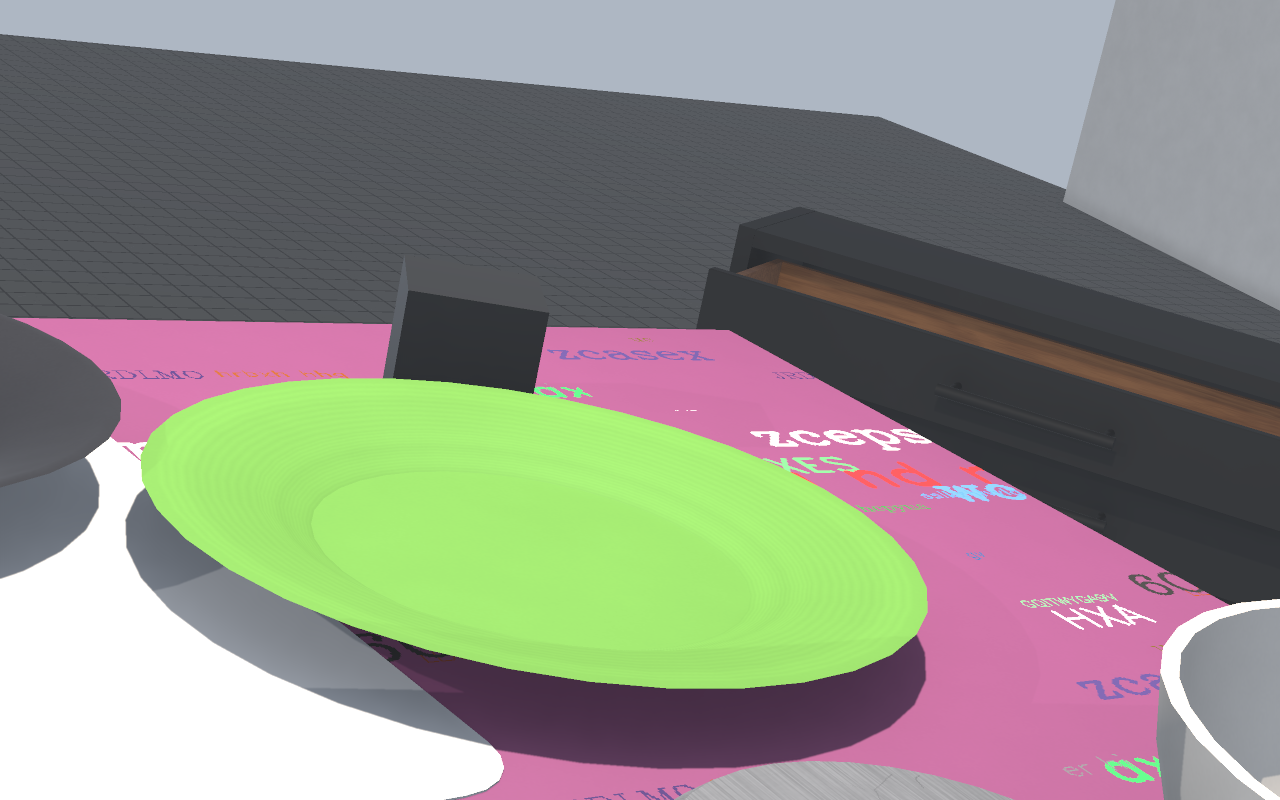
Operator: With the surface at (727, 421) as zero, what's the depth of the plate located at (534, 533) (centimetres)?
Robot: Approximately -12.9 centimetres
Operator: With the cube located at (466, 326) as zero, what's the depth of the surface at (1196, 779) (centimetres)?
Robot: Approximately -22.4 centimetres
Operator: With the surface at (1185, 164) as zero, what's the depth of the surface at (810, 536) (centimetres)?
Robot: Approximately -475.0 centimetres
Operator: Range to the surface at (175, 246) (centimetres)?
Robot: Approximately 352.9 centimetres
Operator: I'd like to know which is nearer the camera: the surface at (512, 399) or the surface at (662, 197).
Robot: The surface at (512, 399)
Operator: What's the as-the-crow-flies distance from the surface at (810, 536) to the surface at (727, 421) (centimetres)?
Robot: Approximately 11.9 centimetres
